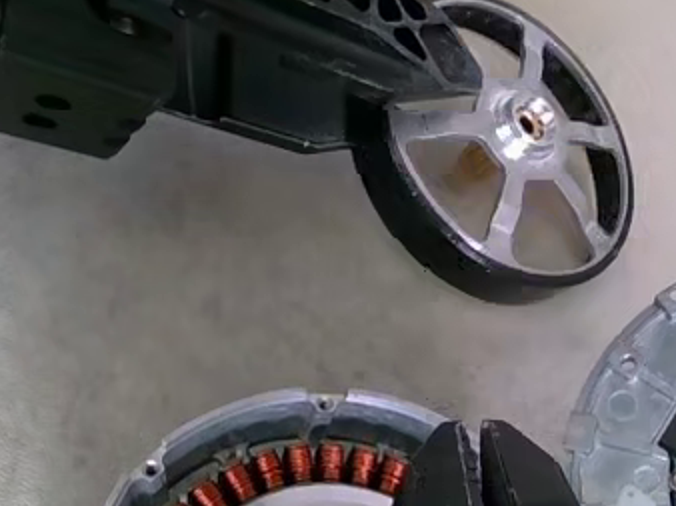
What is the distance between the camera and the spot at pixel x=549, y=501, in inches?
I'd estimate 3.0 in.

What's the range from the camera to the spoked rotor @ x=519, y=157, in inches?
Looks like 7.9 in.

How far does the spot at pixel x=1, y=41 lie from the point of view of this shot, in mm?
131 mm or so.

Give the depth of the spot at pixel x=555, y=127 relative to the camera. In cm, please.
Approximately 20.7 cm.

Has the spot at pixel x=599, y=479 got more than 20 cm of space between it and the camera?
no

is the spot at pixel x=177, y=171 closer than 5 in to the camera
no

